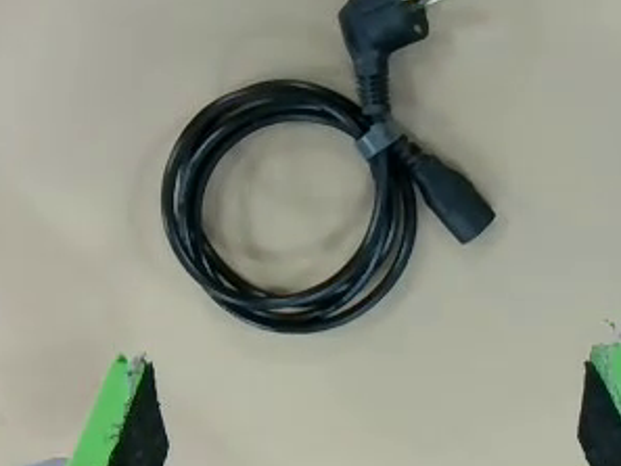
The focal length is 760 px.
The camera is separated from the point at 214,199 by 39.4 centimetres.
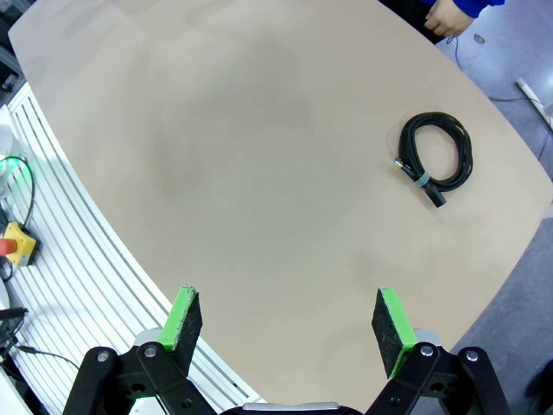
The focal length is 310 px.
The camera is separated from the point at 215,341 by 40.0 centimetres.
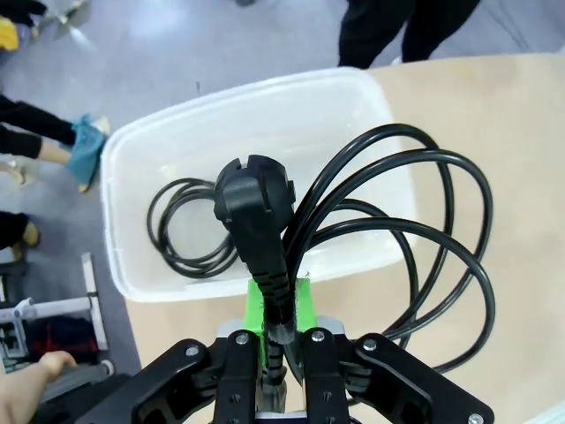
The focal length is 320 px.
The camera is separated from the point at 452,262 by 38.3 centimetres.
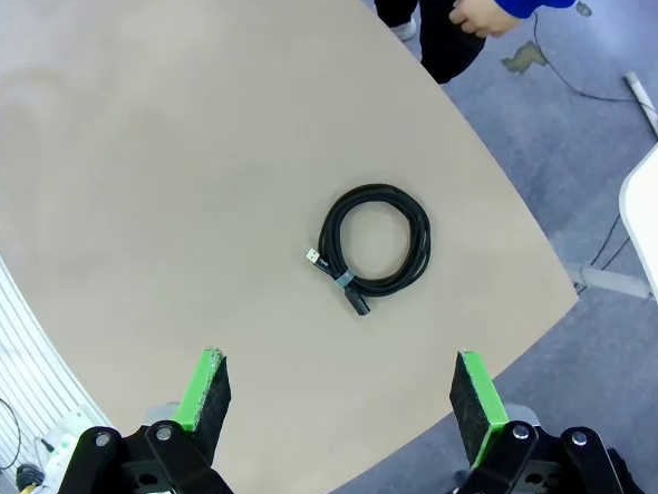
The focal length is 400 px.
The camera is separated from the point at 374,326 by 45.6 centimetres.
